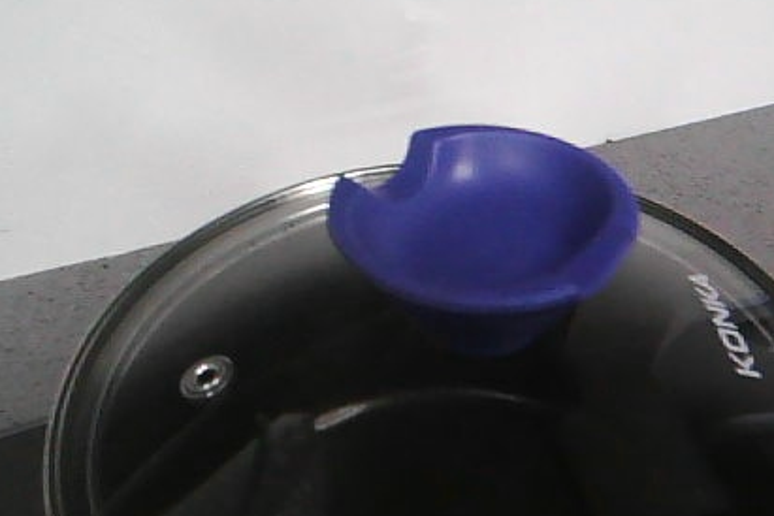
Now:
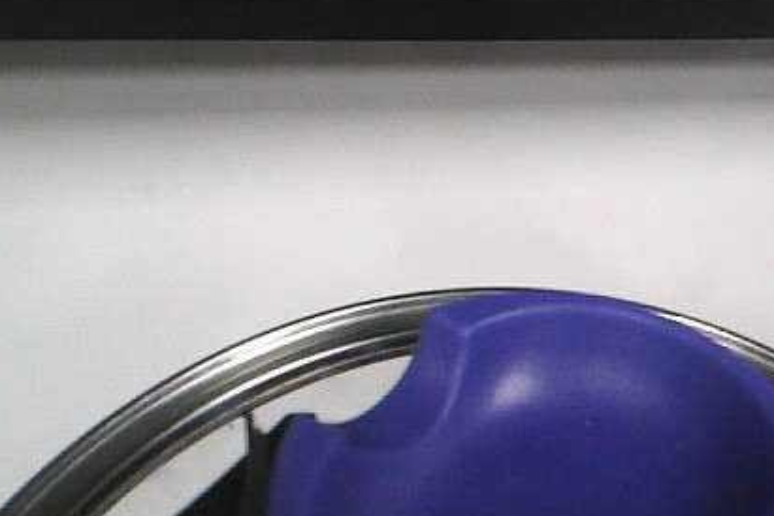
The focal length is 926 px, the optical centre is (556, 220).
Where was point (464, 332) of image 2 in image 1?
moved
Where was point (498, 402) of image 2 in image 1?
moved
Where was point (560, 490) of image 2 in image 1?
moved
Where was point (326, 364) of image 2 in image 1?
moved
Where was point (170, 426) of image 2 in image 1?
moved
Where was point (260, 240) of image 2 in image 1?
out of view
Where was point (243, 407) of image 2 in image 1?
moved
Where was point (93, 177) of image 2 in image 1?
out of view
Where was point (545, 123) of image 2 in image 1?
out of view
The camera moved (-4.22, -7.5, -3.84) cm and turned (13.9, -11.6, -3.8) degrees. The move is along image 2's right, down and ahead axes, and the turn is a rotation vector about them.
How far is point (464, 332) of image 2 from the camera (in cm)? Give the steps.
Match in image 1: it moved, so can't triangulate
Depth ≈ 11.3 cm
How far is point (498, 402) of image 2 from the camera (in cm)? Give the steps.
Match in image 1: it moved, so can't triangulate
Depth ≈ 11.2 cm
